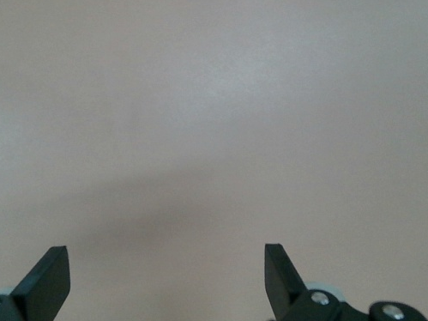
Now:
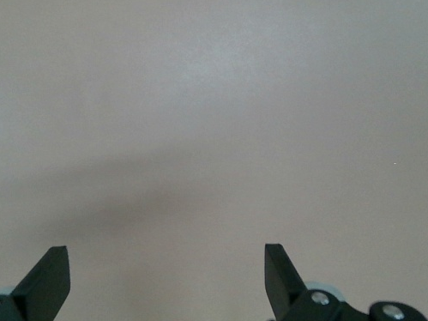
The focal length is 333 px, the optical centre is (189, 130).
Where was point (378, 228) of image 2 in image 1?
[415, 238]
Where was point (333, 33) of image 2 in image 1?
[356, 42]
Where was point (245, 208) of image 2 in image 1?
[276, 220]
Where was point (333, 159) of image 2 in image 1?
[363, 168]
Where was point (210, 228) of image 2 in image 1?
[241, 241]
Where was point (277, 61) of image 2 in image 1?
[301, 73]
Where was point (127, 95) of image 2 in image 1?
[155, 112]
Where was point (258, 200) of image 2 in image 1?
[289, 212]
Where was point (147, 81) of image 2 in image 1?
[175, 97]
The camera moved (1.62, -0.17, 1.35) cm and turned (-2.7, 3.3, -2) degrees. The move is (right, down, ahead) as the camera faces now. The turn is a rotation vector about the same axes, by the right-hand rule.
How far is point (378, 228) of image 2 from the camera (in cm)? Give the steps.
Match in image 1: (415, 238)
Lens distortion: small
Corrected for the turn = (415, 238) rotated by (2.7, -3.3, 2) degrees = (382, 224)
Parallax in x = 382 − 378 = 4 px, too small to triangulate
Depth by eye ≈ 65.8 cm
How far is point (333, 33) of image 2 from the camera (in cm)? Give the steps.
Match in image 1: (356, 42)
Lens distortion: small
Corrected for the turn = (356, 42) rotated by (2.7, -3.3, 2) degrees = (338, 33)
Parallax in x = 338 − 333 = 5 px, too small to triangulate
Depth by eye ≈ 62.2 cm
